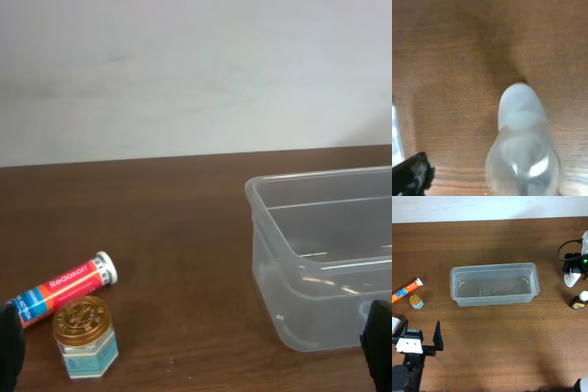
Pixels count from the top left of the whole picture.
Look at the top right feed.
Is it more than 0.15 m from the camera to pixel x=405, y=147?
Yes
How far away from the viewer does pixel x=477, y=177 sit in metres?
0.224
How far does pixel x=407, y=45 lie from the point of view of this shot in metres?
0.222
